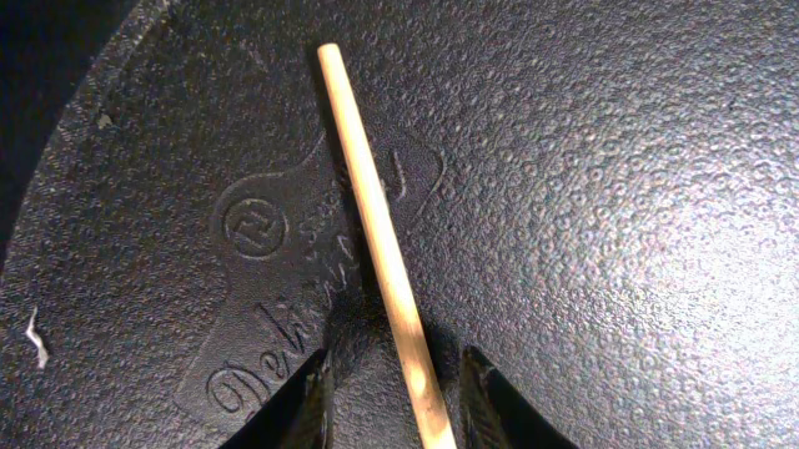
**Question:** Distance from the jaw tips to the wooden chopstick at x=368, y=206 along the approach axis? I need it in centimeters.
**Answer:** 1.1 centimeters.

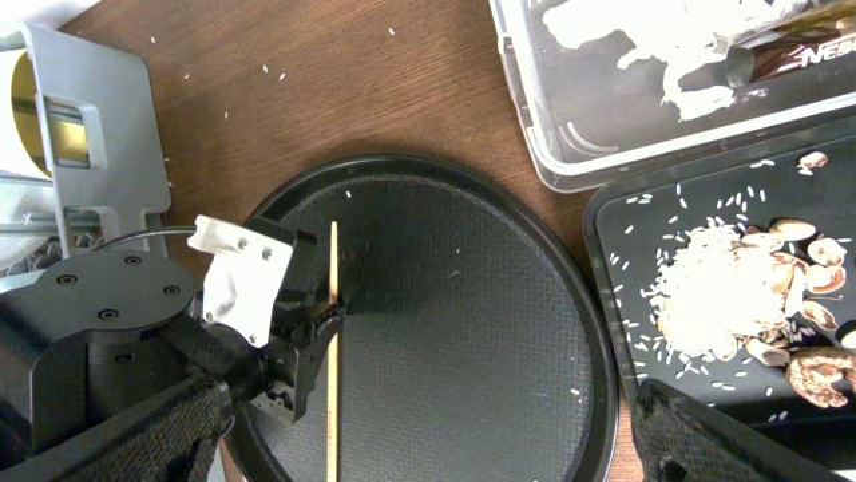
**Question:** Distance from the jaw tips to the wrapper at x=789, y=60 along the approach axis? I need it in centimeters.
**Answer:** 19.4 centimeters.

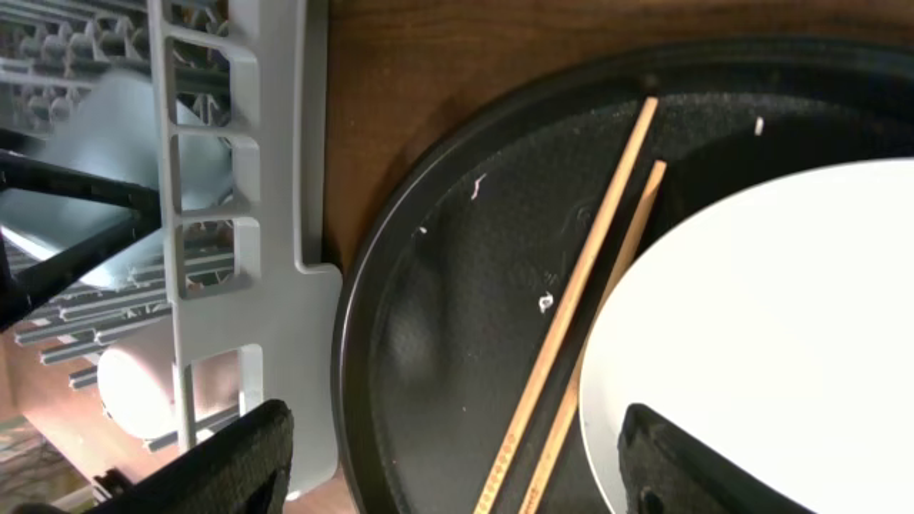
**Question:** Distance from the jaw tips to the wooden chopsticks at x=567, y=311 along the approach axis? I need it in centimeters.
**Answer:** 11.2 centimeters.

